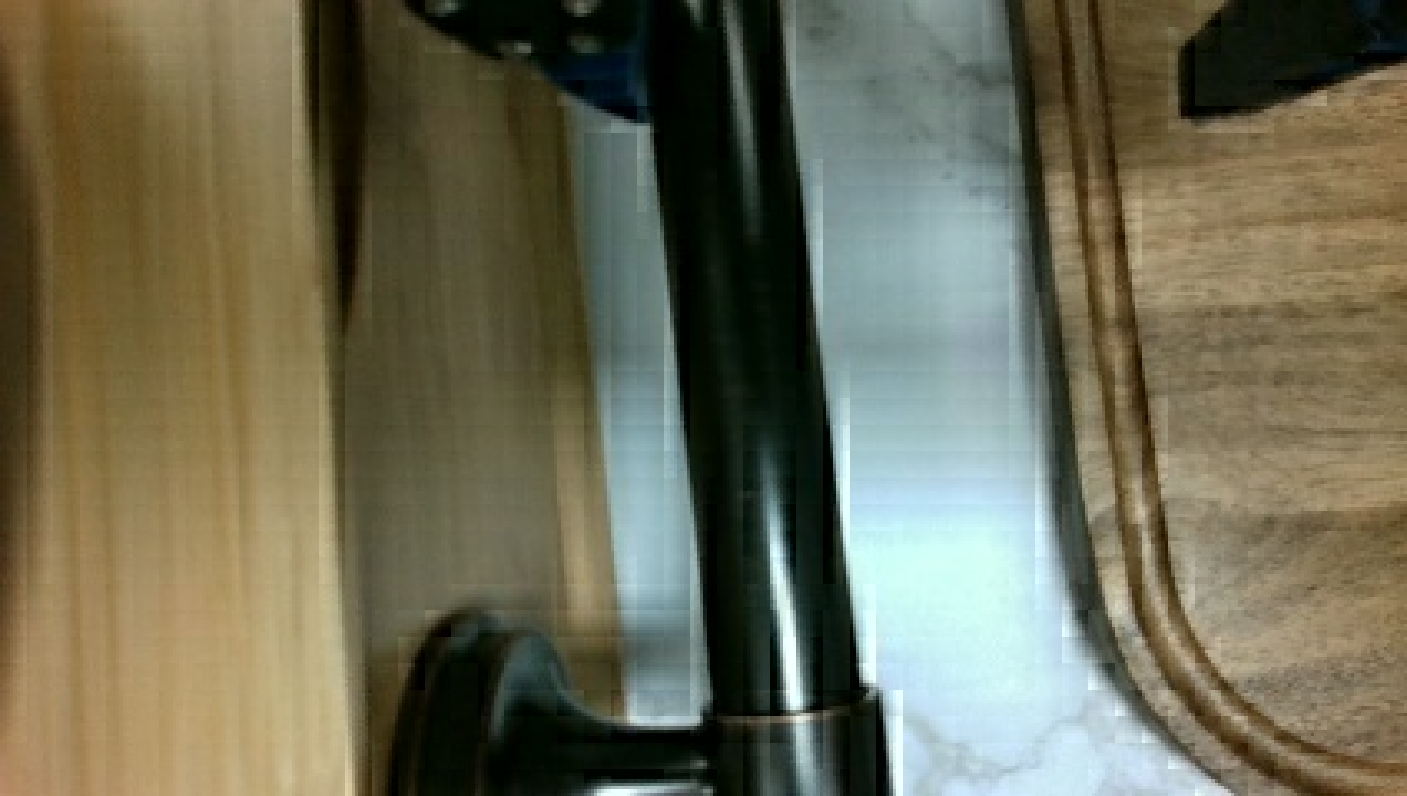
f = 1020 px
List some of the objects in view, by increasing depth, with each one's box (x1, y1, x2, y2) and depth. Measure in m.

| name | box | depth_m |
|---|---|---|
| light wooden panel | [0, 0, 355, 796] | 0.104 |
| black metal faucet | [392, 0, 889, 796] | 0.132 |
| light wooden panel | [345, 0, 617, 783] | 0.164 |
| wooden cutting board | [1015, 0, 1407, 793] | 0.207 |

